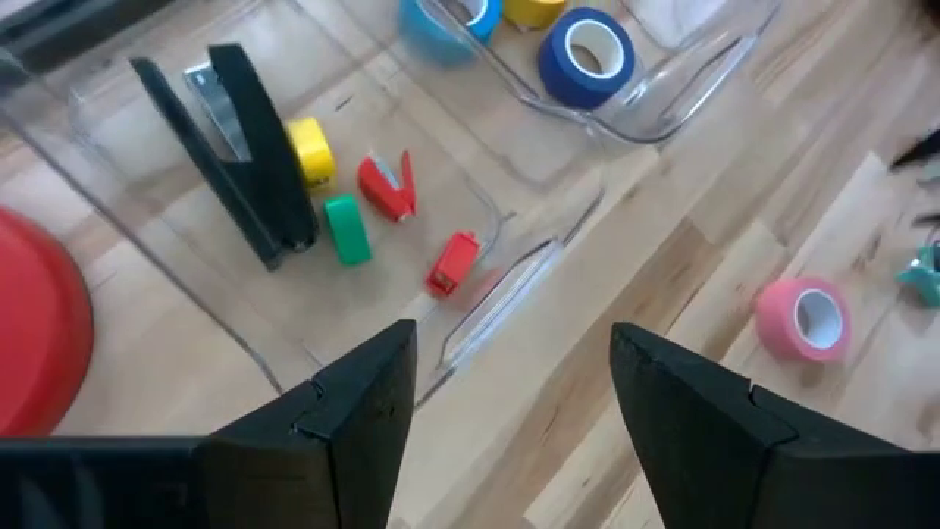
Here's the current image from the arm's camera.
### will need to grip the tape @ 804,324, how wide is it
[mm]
It measures about 66 millimetres.

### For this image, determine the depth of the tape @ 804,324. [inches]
Looks like 14.2 inches.

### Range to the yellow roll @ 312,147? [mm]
The yellow roll @ 312,147 sits about 261 millimetres away.

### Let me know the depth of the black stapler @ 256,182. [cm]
Depth: 24.3 centimetres.

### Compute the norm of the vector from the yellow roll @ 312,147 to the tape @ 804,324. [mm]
Around 373 millimetres.

